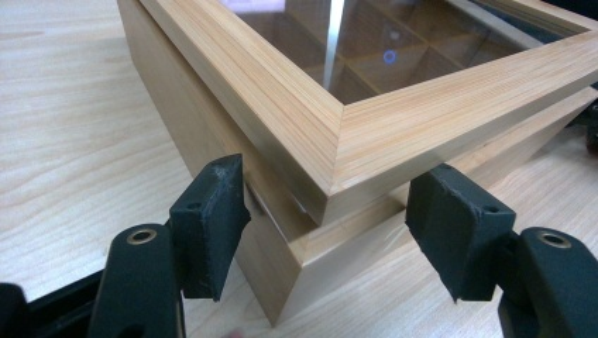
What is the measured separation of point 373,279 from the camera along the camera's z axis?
16.1 cm

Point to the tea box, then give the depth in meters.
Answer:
[282,141], 0.071 meters

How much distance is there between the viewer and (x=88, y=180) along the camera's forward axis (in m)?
0.171

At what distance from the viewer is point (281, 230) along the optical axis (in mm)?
79

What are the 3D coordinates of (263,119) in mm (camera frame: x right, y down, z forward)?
(-8, -12, 75)

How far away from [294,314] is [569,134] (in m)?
0.310

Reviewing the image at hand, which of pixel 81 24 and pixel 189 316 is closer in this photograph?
pixel 189 316

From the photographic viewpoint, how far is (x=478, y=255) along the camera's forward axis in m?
0.070

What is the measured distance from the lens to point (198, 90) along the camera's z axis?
0.381 ft

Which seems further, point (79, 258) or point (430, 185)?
point (79, 258)

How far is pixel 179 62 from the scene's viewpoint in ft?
0.423

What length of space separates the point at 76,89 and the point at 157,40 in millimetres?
107

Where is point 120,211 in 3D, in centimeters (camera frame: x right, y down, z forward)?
(-9.5, 2.3, 16.2)

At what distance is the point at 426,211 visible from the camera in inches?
3.36

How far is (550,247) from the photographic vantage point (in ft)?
0.199

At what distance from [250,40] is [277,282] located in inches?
3.09

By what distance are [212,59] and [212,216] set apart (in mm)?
47

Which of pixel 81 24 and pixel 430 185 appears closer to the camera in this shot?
pixel 430 185
